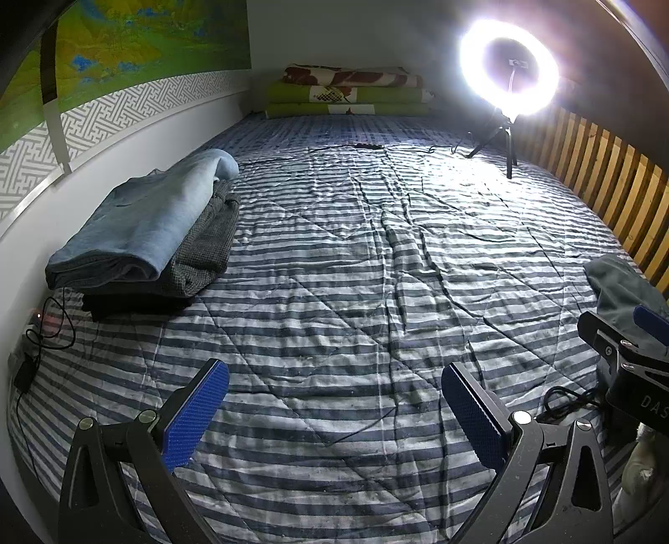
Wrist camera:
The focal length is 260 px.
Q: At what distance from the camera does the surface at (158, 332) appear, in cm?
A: I'd say 26 cm.
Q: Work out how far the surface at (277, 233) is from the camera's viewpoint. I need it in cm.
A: 38 cm, roughly.
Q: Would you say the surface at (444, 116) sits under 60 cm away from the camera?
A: no
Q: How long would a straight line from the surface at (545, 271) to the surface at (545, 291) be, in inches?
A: 2 in or so.
